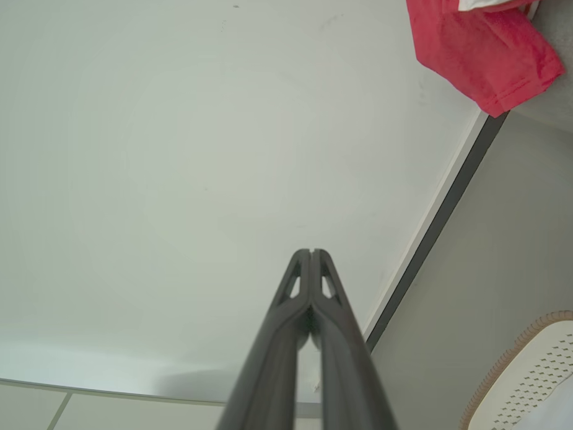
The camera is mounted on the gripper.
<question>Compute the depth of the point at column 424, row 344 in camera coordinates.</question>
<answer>75.1 cm</answer>
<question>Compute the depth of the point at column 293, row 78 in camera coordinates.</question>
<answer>60.9 cm</answer>
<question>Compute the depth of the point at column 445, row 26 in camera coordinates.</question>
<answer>25.5 cm</answer>
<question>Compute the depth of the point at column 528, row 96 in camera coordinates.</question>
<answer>23.9 cm</answer>
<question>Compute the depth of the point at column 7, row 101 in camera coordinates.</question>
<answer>62.7 cm</answer>
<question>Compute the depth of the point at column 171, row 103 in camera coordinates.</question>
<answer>63.2 cm</answer>
